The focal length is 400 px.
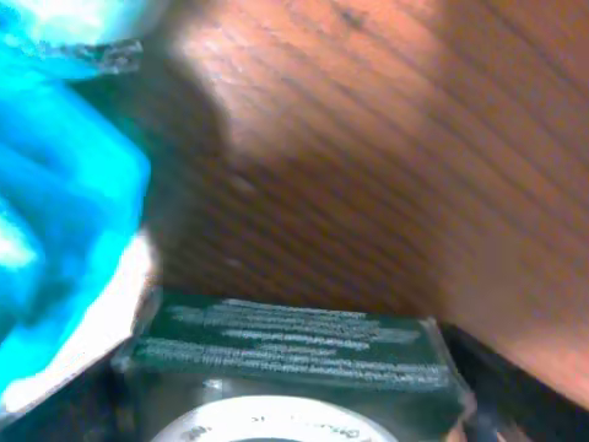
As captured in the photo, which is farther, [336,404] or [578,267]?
[578,267]

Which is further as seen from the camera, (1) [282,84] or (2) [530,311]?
(2) [530,311]

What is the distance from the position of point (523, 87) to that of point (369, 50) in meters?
0.029

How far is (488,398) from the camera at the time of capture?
7.2 centimetres

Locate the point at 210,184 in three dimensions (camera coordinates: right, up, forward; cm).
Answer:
(-1.6, 0.7, 7.7)

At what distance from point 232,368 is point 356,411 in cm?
2.2

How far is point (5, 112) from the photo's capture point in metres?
0.061

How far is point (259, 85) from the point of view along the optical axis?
0.070 m

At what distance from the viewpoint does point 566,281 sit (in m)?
0.089

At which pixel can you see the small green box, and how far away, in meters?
(287,350), 0.071 meters

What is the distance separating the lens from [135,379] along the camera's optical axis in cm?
6.6

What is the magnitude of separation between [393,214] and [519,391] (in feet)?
0.121

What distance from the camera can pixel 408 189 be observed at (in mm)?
79

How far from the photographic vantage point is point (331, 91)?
0.071 metres

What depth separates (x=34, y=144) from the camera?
63 millimetres

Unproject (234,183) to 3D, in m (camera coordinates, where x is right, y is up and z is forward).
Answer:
(-0.012, 0.007, 0.077)

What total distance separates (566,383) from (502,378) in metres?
0.045

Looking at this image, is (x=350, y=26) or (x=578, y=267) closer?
(x=350, y=26)
